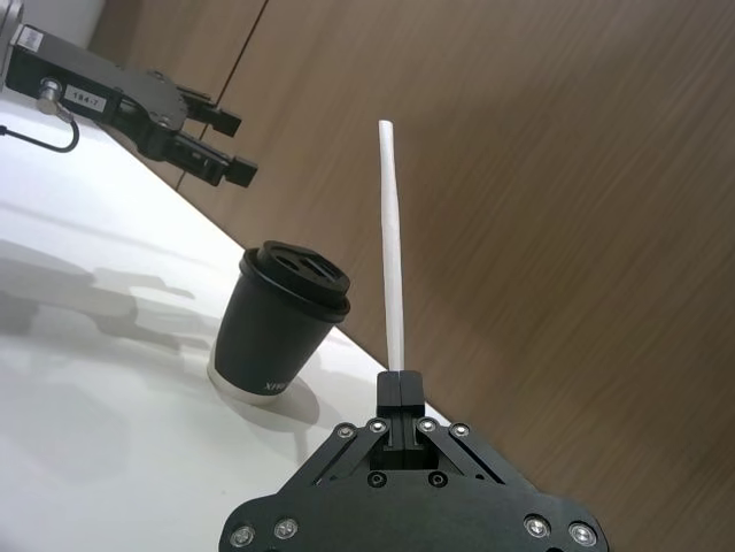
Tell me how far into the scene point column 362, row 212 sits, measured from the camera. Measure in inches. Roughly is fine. 22 in
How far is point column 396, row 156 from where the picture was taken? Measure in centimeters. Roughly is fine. 54 cm
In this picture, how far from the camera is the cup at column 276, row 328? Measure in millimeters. 305 mm
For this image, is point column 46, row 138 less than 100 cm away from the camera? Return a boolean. true
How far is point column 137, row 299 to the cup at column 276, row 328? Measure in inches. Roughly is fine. 6 in
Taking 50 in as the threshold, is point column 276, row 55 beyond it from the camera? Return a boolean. false
